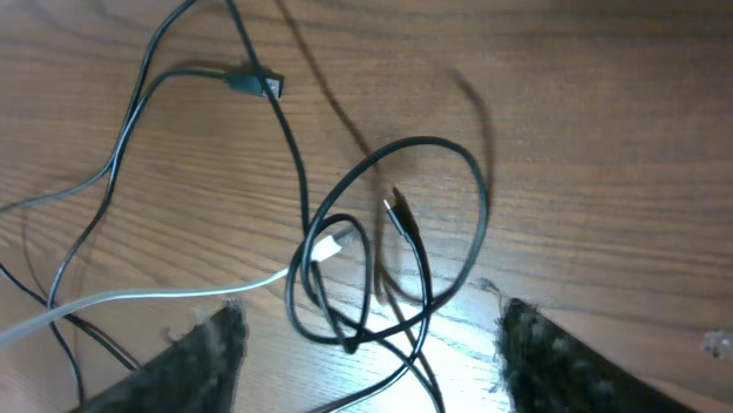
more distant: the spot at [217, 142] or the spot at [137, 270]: the spot at [137, 270]
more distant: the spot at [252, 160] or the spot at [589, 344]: the spot at [252, 160]
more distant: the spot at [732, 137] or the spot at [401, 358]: the spot at [401, 358]
